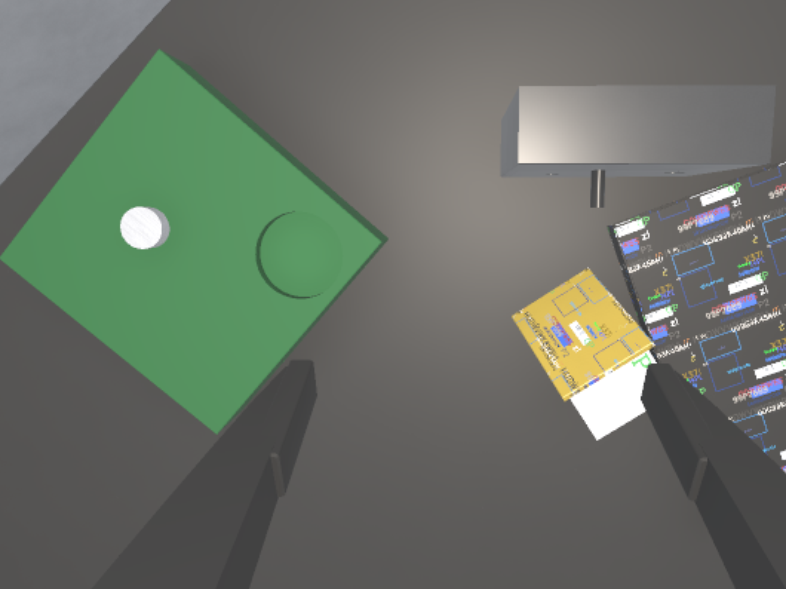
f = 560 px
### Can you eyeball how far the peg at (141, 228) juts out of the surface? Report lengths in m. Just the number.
0.009

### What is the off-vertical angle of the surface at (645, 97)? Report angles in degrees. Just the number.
90

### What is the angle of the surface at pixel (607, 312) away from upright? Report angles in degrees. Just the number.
36

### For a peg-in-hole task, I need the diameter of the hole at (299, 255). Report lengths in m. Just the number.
0.051

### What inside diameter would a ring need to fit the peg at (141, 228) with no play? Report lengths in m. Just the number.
0.024

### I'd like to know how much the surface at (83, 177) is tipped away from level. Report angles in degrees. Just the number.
0

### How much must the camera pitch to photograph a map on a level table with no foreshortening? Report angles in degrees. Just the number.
10

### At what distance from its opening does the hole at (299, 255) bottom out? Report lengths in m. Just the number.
0.008

